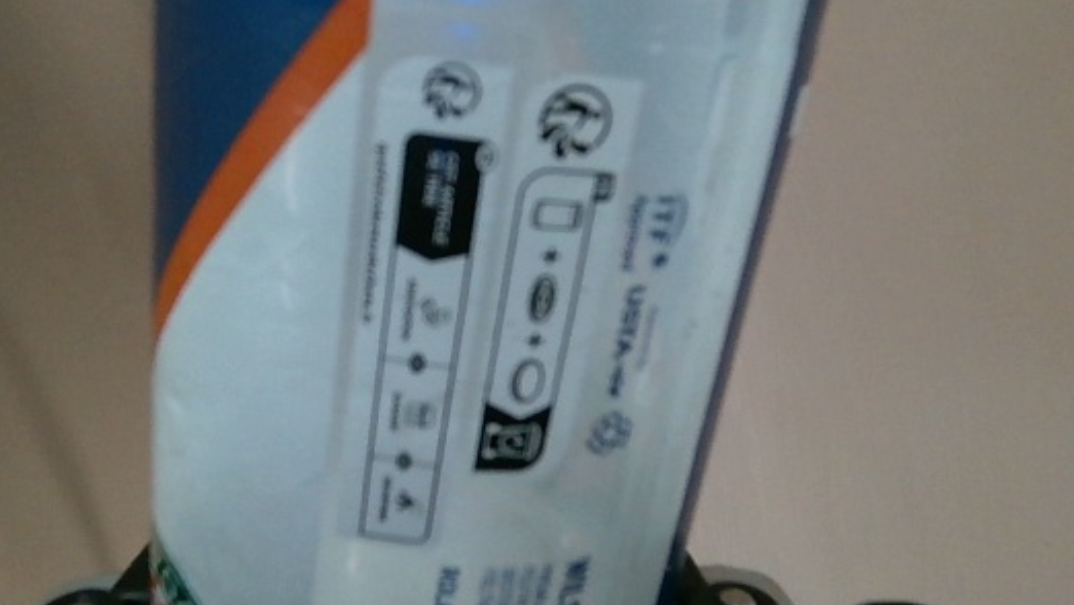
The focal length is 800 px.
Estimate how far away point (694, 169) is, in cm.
8.0
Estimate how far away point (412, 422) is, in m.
0.080
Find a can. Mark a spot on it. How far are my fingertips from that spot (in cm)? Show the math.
Where the fingertips would meet: at (421, 509), depth ≈ 16.4 cm
Can: at (490, 11), depth ≈ 7.1 cm
Ahead = object depth − fingertip depth = 7.1 − 16.4 = -9.3 cm
Right of the fingertips ≈ 1.2 cm
Down from the fingertips ≈ -7.8 cm
Total distance = √(ahead² + right² + down²) = √((-9.3)² + 1.2² + (-7.8)²) = 12.2 cm
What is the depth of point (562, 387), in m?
0.081
